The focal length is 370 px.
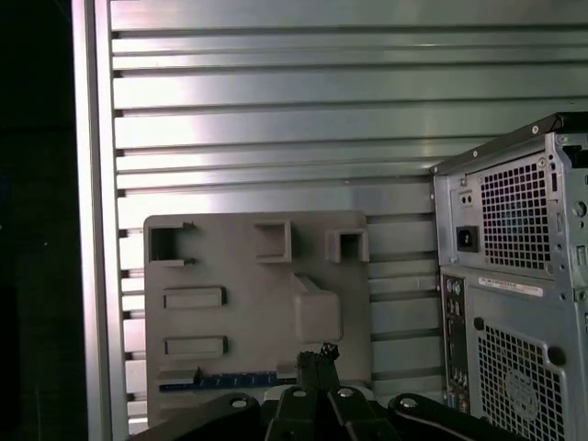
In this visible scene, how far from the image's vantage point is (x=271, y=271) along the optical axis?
0.353 m

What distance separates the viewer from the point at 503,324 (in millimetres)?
267

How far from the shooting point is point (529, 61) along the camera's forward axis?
0.385 m

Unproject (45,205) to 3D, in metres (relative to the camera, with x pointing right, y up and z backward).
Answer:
(-0.759, 0.062, -1.106)

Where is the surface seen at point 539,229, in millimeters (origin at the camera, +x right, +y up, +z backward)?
(170, -3, -248)

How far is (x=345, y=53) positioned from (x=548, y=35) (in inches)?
8.78

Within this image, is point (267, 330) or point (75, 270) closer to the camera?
point (267, 330)

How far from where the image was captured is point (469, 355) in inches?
12.25

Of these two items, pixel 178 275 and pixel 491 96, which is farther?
pixel 491 96

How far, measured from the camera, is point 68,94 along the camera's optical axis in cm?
112.8

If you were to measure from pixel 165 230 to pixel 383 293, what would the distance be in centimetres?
22.4

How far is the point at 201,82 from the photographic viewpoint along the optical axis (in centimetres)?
36.2

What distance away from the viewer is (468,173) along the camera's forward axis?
0.328 meters

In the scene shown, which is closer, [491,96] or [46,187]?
[491,96]

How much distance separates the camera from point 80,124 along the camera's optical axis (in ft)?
1.157

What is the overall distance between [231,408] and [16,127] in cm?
136.4

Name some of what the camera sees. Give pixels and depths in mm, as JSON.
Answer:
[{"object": "grey holder fixture", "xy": [249, 286], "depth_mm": 351}]

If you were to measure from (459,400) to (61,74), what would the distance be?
134.9 centimetres
